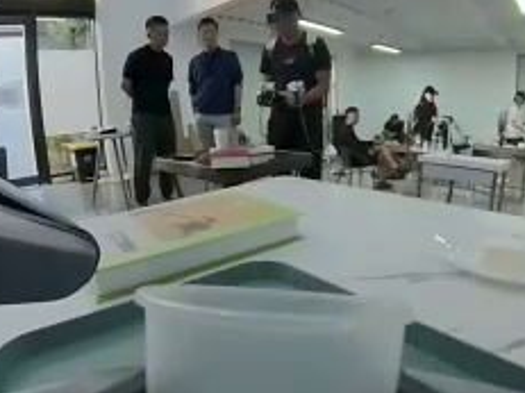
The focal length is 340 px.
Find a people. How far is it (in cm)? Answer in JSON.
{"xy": [294, 64], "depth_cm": 199.0}
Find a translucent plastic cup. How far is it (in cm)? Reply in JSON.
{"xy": [269, 391], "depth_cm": 5.9}
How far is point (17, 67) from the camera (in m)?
3.965
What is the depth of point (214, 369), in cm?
6.1
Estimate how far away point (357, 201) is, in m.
0.563
